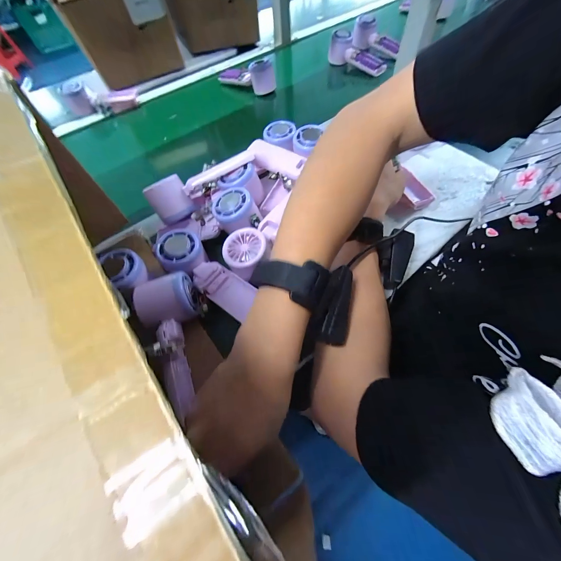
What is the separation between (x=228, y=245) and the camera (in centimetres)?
29.8

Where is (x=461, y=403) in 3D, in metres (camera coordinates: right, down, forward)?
(0.143, 0.097, 0.196)

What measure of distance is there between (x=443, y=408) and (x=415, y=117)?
235 mm

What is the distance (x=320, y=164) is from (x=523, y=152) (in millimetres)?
166

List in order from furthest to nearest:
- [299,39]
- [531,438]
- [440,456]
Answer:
[299,39], [440,456], [531,438]

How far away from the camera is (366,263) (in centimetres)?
26.9

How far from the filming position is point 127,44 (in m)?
0.596

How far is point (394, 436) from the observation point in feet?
0.632

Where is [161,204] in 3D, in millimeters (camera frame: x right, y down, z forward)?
(-170, -107, 353)

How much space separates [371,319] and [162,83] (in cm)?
80.0

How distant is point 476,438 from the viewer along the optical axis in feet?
0.571

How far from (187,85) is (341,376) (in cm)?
79.7

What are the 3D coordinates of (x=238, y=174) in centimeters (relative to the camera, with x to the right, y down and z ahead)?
(-5.9, -14.8, 34.7)

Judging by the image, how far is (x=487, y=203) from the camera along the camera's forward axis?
0.244 metres

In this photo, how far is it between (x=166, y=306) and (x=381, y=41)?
845mm

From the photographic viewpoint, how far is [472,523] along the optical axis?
13.9cm

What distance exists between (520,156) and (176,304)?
355 mm

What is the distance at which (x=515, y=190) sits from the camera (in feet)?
0.695

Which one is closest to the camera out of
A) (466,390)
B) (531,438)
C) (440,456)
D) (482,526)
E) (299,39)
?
(531,438)

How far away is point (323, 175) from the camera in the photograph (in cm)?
20.4

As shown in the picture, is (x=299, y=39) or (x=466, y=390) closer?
(x=466, y=390)

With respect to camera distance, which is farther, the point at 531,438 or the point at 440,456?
the point at 440,456
